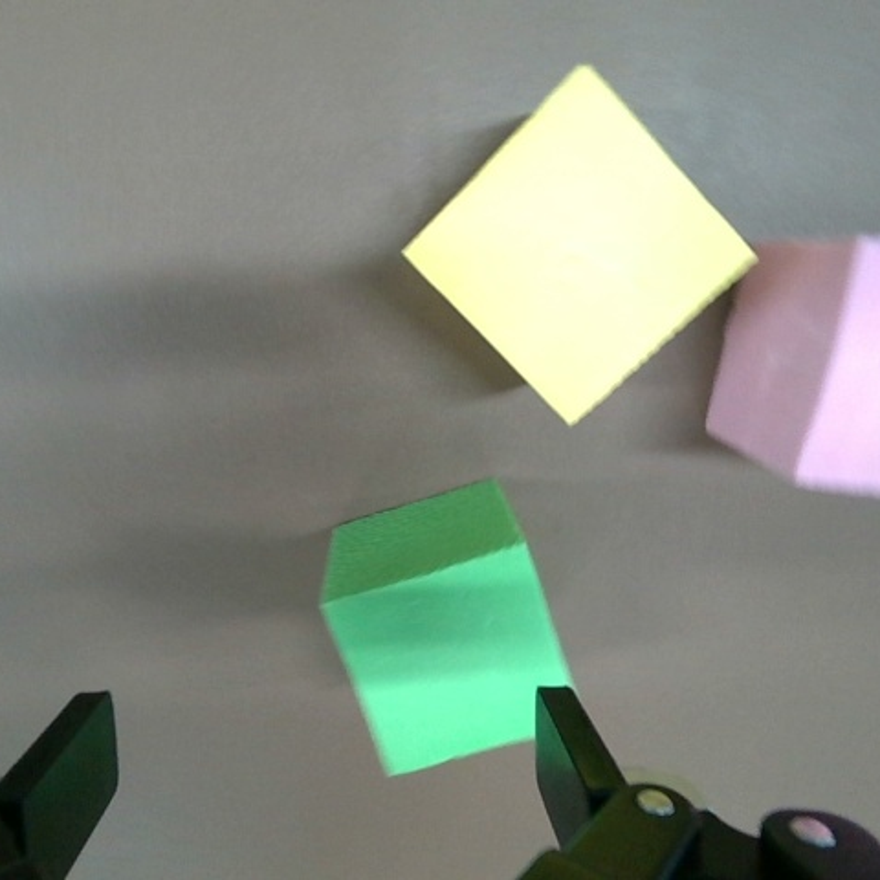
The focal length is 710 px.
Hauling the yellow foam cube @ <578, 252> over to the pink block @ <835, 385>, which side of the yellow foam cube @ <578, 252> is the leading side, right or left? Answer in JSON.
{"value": "right"}
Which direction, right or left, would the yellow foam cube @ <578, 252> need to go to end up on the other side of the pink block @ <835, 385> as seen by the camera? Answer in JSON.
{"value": "right"}
